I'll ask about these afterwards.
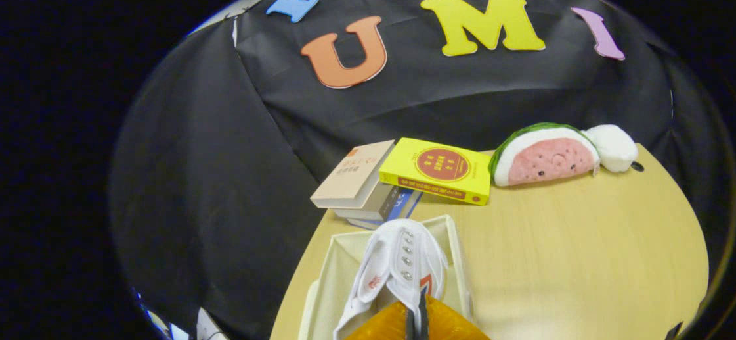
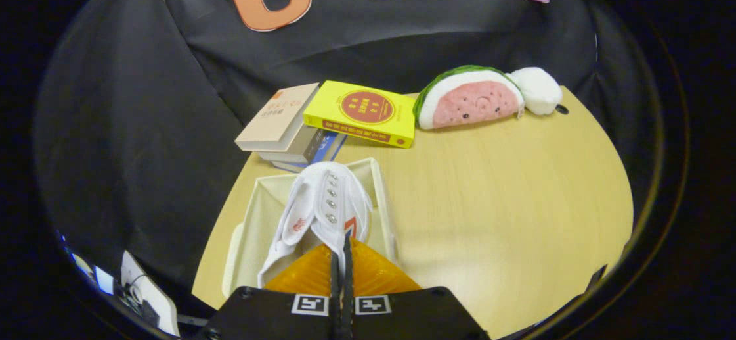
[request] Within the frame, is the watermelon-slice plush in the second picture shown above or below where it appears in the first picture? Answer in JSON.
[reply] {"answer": "above"}
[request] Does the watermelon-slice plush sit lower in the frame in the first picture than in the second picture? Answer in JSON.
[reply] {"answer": "yes"}
